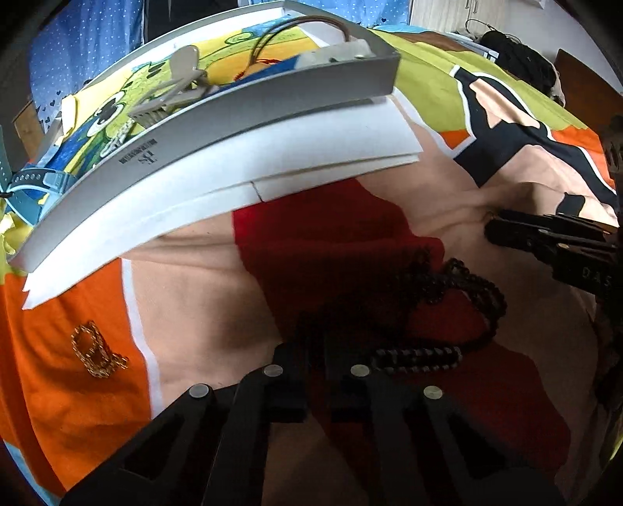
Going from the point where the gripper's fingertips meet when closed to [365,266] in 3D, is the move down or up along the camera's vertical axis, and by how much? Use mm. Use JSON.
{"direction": "up", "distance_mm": 33}

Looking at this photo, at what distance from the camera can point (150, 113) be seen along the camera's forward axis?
0.091 m

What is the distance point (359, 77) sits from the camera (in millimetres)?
107

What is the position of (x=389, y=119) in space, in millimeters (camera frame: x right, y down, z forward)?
(56, -104, 145)

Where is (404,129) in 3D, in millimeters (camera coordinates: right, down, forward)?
(67, -97, 146)

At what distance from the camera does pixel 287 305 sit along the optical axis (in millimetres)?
117

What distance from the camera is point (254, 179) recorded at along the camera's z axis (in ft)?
0.415

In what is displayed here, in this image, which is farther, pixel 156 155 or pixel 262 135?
pixel 262 135

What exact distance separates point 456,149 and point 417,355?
7.38 inches

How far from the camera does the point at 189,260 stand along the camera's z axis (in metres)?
0.113

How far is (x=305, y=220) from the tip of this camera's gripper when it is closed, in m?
0.058

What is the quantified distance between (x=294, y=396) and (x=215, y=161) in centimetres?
12.3

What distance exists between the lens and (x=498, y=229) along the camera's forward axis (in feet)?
0.426

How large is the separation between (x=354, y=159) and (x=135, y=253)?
145 millimetres

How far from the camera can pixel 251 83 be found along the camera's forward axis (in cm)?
8.8

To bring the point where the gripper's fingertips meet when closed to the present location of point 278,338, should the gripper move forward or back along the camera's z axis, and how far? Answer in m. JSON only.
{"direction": "back", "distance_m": 0.018}

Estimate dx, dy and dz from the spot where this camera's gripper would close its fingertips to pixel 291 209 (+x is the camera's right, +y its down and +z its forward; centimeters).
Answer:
(-1.2, -6.4, 0.2)

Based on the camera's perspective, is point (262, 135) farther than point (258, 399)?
Yes

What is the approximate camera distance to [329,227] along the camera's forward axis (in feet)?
0.429

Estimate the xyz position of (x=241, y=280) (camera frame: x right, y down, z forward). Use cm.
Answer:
(-3.6, 0.9, 11.5)

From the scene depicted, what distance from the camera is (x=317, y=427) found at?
8.8cm

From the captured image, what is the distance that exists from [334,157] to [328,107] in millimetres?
38

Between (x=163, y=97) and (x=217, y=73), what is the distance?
89 millimetres

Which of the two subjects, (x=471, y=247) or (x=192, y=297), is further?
(x=471, y=247)

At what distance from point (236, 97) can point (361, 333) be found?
0.440 ft

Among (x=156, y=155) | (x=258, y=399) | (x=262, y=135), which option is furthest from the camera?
(x=262, y=135)

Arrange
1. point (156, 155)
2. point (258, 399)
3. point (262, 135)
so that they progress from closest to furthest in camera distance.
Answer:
1. point (258, 399)
2. point (156, 155)
3. point (262, 135)
